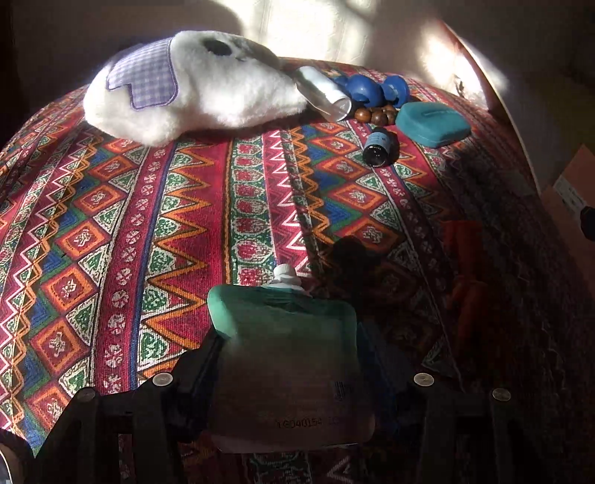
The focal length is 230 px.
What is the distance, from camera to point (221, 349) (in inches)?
3.79

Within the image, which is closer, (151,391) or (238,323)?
(151,391)

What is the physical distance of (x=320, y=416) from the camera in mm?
78

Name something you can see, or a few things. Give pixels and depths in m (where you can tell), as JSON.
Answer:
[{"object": "dark vial", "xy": [378, 145]}, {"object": "blue toy", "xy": [368, 89]}, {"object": "patterned tablecloth", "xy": [149, 231]}, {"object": "white bottle", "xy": [324, 93]}, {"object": "white plush toy", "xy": [208, 93]}, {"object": "green spouted pouch", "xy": [286, 335], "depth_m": 0.099}]

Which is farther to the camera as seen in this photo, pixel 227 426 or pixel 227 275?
pixel 227 275

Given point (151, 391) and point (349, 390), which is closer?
point (151, 391)

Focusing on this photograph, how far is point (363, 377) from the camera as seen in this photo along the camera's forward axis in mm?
93

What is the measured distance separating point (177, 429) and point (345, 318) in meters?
0.089

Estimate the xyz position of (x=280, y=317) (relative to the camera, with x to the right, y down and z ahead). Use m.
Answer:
(-0.007, 0.032, 0.105)

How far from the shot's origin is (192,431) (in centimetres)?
5.8

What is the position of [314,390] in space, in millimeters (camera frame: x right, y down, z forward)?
(8, 59, 86)

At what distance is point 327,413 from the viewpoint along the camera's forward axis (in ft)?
0.262

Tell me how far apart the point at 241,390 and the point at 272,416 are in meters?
0.017

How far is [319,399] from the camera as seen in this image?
8.3cm

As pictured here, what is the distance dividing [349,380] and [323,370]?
1.4 centimetres

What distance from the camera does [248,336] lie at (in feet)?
0.319

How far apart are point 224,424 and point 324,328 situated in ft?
0.205

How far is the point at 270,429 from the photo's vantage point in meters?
0.074
